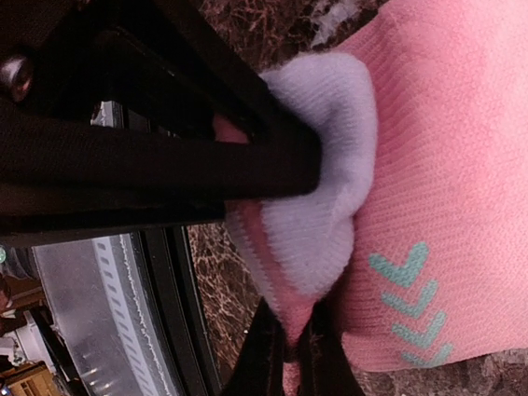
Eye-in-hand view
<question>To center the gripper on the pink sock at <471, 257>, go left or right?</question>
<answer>right</answer>
